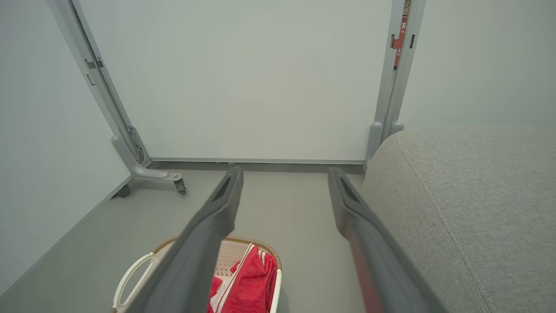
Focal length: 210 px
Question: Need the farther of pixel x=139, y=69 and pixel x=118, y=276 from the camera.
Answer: pixel x=139, y=69

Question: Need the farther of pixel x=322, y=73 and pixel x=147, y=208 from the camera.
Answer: pixel x=147, y=208

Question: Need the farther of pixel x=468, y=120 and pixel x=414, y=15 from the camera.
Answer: pixel x=468, y=120

